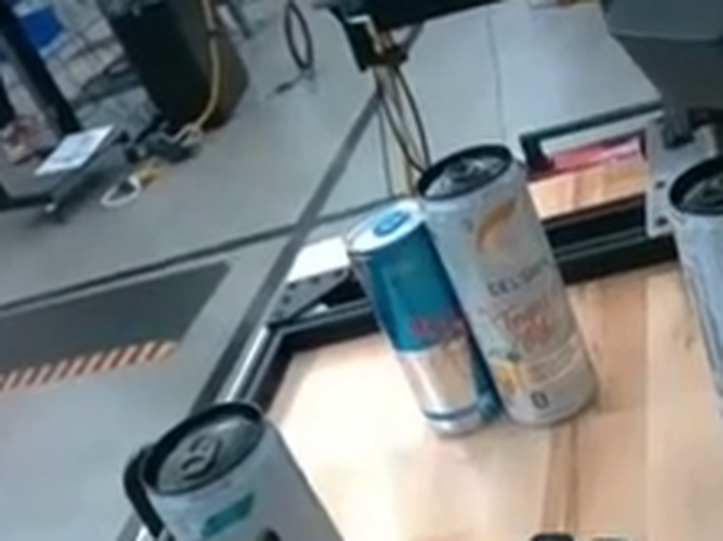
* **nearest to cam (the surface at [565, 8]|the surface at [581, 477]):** The surface at [581, 477]
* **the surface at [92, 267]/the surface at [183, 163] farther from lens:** The surface at [183, 163]
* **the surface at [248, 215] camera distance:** 362 cm
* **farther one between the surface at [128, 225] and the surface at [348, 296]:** The surface at [128, 225]
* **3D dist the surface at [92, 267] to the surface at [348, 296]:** 311 cm
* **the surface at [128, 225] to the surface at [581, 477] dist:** 365 cm
